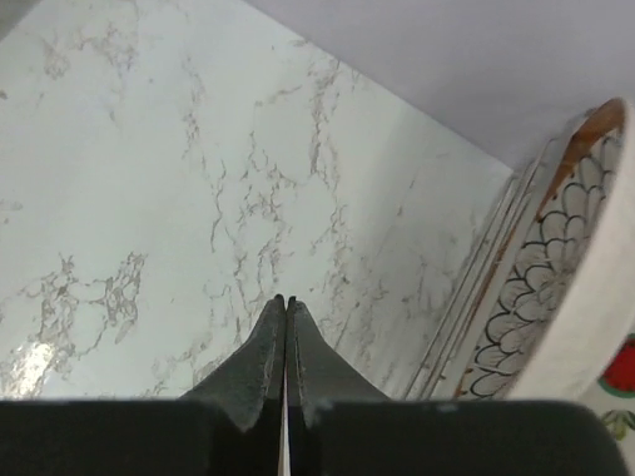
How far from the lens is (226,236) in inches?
13.82

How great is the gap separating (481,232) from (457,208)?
0.028 meters

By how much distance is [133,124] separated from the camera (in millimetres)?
350

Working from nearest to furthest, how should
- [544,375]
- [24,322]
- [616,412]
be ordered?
1. [544,375]
2. [616,412]
3. [24,322]

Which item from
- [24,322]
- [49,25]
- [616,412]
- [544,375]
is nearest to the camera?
[544,375]

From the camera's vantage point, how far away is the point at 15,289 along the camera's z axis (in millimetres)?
306

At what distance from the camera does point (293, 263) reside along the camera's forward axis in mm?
360

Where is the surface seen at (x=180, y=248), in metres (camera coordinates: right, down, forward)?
(-0.096, 0.008, 0.340)

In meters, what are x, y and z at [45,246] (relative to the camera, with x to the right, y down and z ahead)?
(-0.181, 0.005, 0.316)

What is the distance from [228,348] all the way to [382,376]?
4.51 inches

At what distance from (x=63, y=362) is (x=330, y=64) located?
11.81 inches

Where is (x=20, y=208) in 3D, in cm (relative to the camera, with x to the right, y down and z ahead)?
(-19.9, -2.0, 31.7)

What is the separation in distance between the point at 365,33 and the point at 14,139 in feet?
0.861

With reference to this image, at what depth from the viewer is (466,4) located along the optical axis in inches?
12.15

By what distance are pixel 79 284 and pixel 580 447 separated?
334 millimetres

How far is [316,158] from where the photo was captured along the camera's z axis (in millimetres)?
383

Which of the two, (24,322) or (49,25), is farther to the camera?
(49,25)

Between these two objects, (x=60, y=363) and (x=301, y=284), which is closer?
(x=60, y=363)

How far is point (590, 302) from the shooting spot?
0.186 m

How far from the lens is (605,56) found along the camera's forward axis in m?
0.298

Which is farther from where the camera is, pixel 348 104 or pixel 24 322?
pixel 348 104

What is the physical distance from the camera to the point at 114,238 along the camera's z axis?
0.329 meters

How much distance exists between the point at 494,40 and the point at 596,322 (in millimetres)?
208
